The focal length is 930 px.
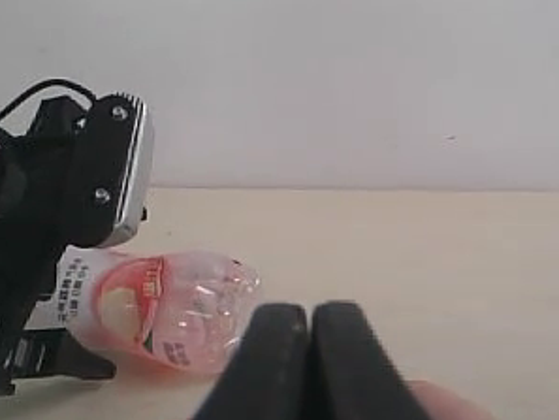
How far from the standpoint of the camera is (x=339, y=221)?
2.271 ft

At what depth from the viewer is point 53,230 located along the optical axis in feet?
1.526

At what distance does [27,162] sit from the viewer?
18.36 inches

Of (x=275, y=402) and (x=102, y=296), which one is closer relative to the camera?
(x=275, y=402)

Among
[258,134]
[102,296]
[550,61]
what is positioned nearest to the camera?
[102,296]

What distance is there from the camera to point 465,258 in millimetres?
622

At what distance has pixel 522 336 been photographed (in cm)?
54.2

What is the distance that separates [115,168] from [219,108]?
29.1 centimetres

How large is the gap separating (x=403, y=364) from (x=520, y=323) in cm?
7.7

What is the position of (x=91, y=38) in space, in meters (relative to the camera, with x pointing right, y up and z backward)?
(-0.149, 0.136, -0.730)

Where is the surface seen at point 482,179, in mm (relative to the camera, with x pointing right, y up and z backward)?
(153, 23, -698)

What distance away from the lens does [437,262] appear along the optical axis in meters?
0.622

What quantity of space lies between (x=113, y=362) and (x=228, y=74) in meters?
0.246

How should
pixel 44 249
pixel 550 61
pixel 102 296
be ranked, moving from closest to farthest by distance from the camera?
pixel 44 249 → pixel 102 296 → pixel 550 61

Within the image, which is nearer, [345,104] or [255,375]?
[255,375]

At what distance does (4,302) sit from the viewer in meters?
0.476

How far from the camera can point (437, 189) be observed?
713 mm

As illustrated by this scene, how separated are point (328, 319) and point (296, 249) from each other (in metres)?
0.553

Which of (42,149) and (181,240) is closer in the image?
(42,149)

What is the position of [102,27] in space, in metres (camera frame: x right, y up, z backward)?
(-0.139, 0.143, -0.721)

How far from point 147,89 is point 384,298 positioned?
0.891 feet

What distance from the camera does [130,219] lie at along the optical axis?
0.445m

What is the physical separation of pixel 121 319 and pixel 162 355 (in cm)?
3.2
